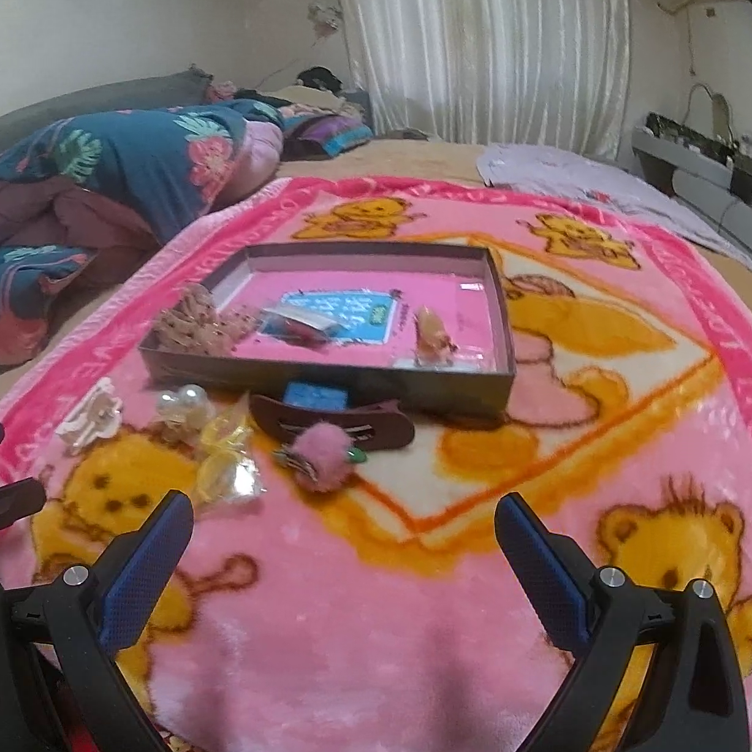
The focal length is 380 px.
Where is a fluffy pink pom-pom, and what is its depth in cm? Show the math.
Pixel: (324, 444)
Edge pixels: (317, 423), (328, 491)
Apparent span = √((328 - 317)² + (491 - 423)²) = 69 px
Physical span ≈ 3.9 cm
Depth = focal length × physical span / apparent span = 380 × 3.9 / 69 = 21.5 cm
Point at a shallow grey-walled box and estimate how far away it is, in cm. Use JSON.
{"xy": [423, 389], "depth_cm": 24.4}
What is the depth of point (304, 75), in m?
1.953
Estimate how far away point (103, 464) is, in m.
0.241
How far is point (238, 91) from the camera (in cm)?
160.5
